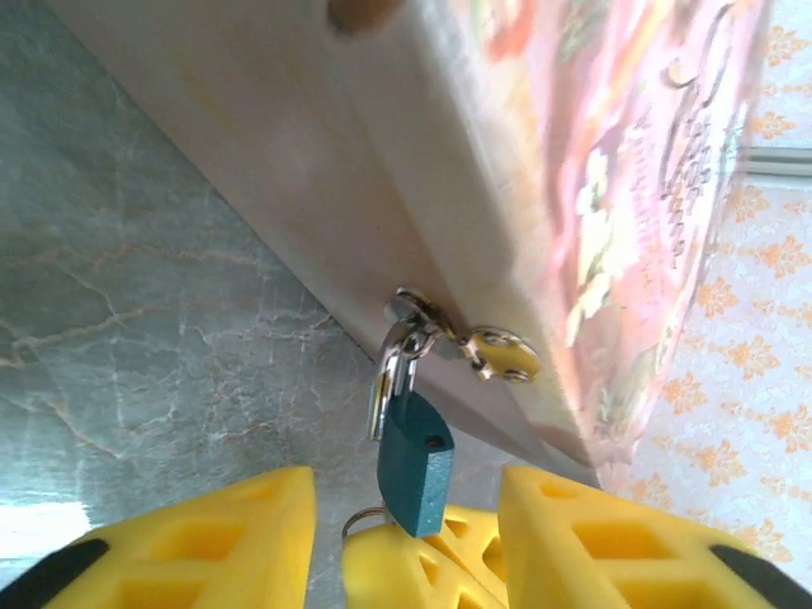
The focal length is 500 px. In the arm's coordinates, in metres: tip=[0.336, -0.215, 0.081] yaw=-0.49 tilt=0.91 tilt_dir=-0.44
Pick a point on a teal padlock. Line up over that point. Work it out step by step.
Teal padlock: at (415, 451)
Going straight down, the gripper lands at: (202, 373)
Gap right in the image ≈ 0.011 m
Gap up in the image ≈ -0.002 m
Image right, in the arm's axes = (cos(yaw), sin(yaw)) = (cos(-0.49), sin(-0.49)) = (0.882, -0.471)
Image up, in the arm's axes = (-sin(yaw), cos(yaw)) = (0.471, 0.882)
Move = gap right * image right + gap up * image up = 0.011 * (0.882, -0.471) + (-0.002) * (0.471, 0.882) = (0.009, -0.007) m
New position = tip + move = (0.336, -0.215) + (0.009, -0.007) = (0.345, -0.222) m
Length of the move = sqrt(0.009^2 + (-0.007)^2) = 0.011 m
Lined up before moving (within 0.02 m)? 0.011 < 0.02, so yes
